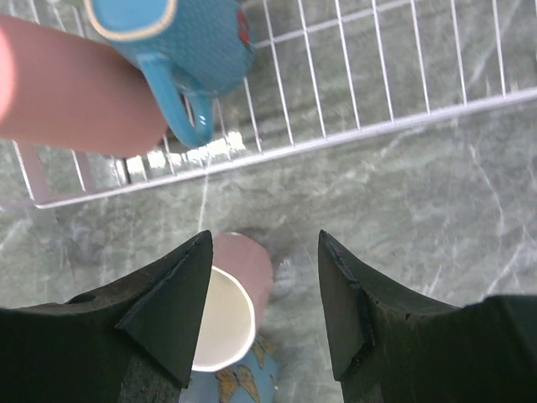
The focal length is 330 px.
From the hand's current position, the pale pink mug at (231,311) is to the left.
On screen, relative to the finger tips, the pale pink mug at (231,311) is lower.
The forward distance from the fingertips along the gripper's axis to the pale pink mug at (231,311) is 23 millimeters.
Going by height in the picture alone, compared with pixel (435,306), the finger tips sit higher.
